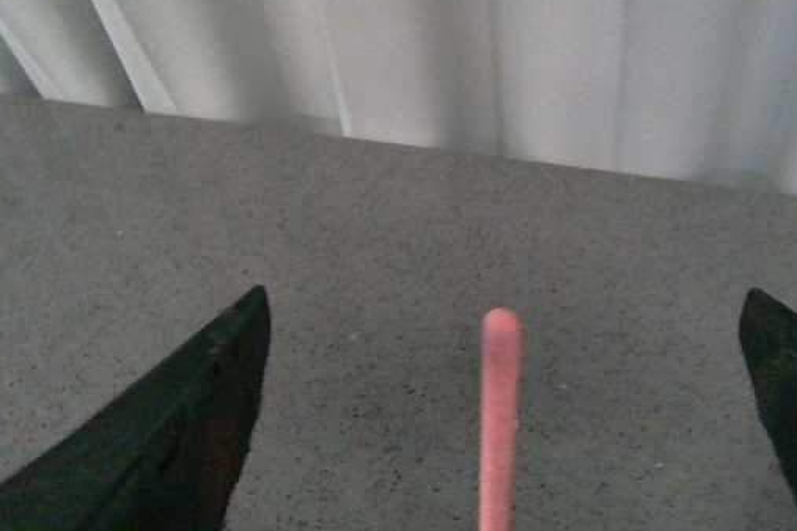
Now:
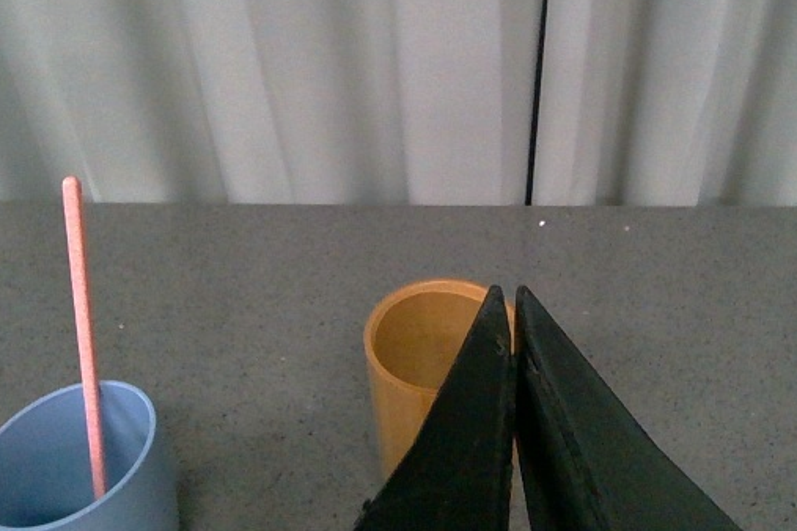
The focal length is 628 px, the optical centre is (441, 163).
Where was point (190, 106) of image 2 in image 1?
[482, 23]
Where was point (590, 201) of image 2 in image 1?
out of view
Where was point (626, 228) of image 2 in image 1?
out of view
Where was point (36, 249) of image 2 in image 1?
[288, 204]
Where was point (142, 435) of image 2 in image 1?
out of view
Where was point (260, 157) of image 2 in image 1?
[581, 108]
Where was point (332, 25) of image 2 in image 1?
out of view
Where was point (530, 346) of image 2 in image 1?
on the gripper
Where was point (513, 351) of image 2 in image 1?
on the gripper
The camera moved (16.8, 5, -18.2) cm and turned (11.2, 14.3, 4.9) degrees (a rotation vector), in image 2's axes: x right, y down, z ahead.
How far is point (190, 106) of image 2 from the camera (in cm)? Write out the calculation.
Same point in image 1: (482, 23)
Lens distortion: small
With the camera's turn undone = (482, 23) rotated by (-11.2, -14.3, -4.9) degrees = (318, 151)
Parallax in x = 318 - 190 = 128 px
Pixels from centre = 318 - 441 = -123 px
Depth = (focal length · move right - pixels from centre · move ahead) / parallax = (628 · 16.8 - (-123) · (-18.2)) / 128 = (10550.4 - 2238.6) / 128 = 8311.8 / 128 = 64.9 cm
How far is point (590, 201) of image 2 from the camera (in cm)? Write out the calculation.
Same point in image 1: out of view, so can't triangulate
Estimated depth ≈ 65.2 cm
